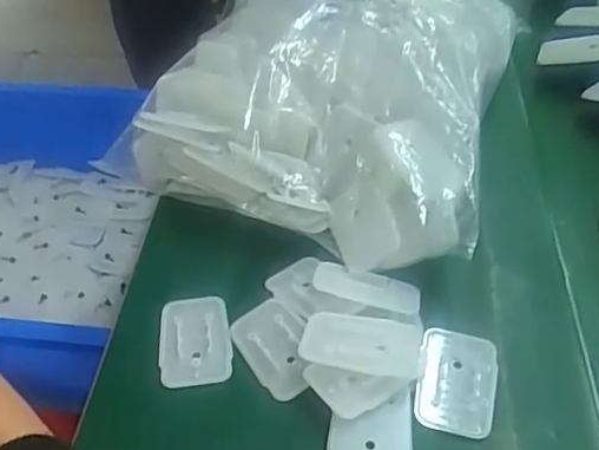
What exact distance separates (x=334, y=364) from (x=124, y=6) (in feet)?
2.979

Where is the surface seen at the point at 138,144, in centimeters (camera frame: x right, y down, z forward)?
(-11.9, -5.9, 49.8)

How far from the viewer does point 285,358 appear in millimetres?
412

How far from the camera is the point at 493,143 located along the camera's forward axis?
22.01 inches

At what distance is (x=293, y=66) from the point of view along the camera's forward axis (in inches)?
19.51

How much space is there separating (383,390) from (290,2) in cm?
30.8

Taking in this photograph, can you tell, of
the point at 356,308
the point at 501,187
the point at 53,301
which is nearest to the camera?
the point at 356,308

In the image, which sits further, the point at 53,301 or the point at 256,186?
the point at 53,301

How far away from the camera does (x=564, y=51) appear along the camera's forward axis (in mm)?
604

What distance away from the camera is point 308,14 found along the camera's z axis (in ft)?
1.697

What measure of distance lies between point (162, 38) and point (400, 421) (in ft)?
2.962

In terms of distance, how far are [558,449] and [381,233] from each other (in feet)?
0.547

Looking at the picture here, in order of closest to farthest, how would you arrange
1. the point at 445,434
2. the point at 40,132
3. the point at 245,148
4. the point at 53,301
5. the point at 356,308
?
the point at 445,434 < the point at 356,308 < the point at 245,148 < the point at 53,301 < the point at 40,132

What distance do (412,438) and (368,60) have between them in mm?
262

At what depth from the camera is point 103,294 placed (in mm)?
744

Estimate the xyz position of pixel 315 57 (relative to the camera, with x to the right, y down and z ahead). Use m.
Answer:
(0.011, -0.120, 0.493)

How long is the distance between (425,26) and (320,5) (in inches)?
3.25

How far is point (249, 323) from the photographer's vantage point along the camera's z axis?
430 millimetres

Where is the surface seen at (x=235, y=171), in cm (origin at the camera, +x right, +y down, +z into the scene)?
(-4.6, -3.7, 48.1)

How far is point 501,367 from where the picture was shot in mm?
402

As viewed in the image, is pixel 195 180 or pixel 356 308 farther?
pixel 195 180

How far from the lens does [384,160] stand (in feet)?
1.514
